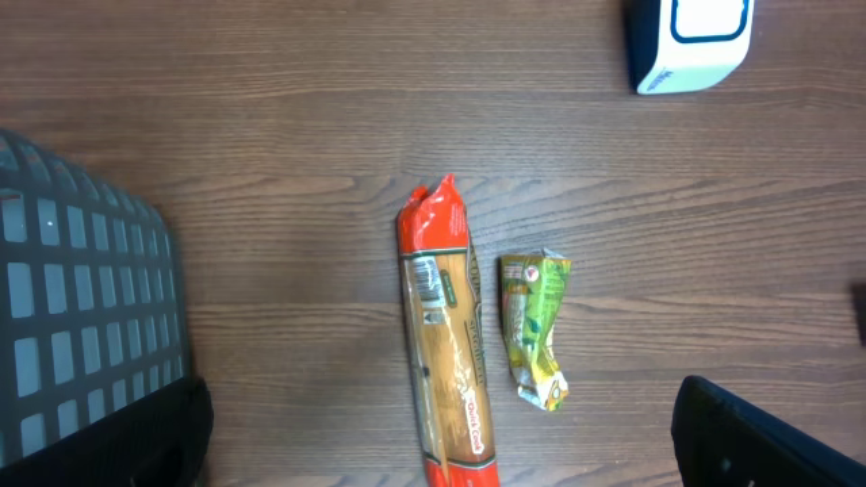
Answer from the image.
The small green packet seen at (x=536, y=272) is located 30 cm from the end effector's fingertips.
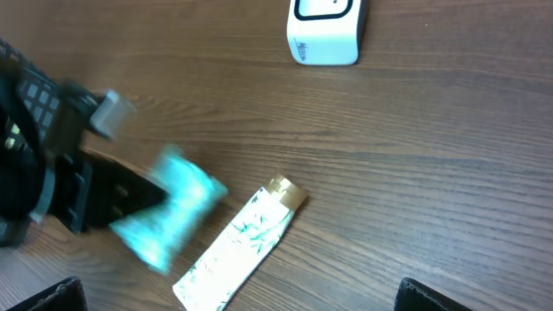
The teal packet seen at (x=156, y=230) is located 30 cm from the end effector's fingertips.
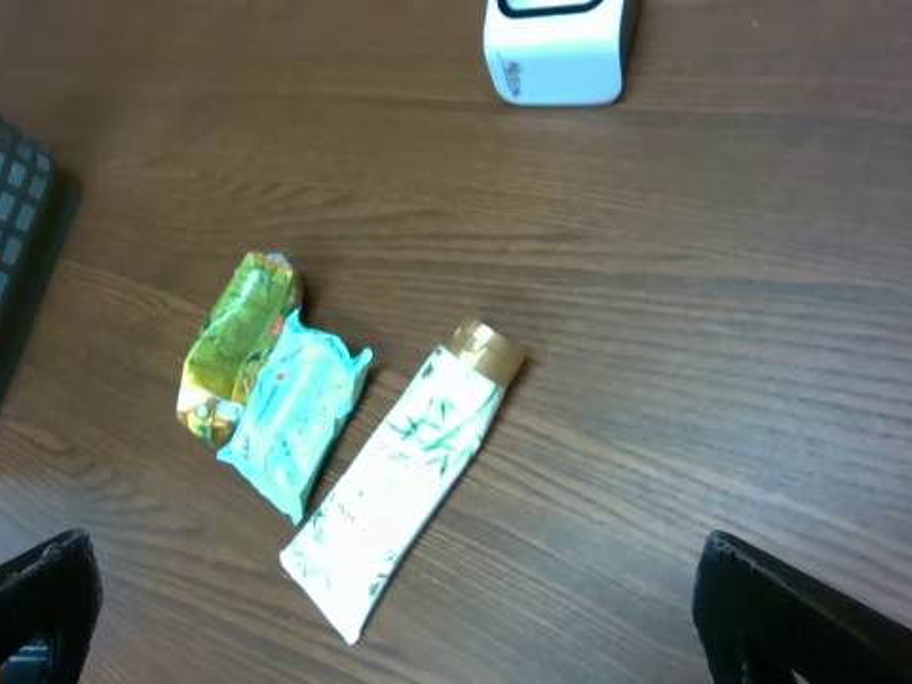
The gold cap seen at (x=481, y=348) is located 28 cm from the end effector's fingertips.
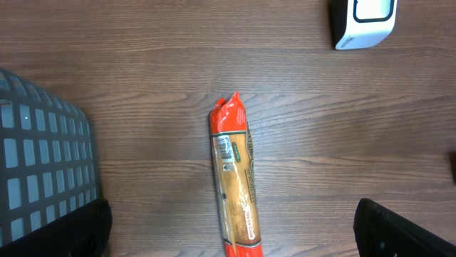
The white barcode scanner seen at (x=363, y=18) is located 44 cm from the end effector's fingertips.
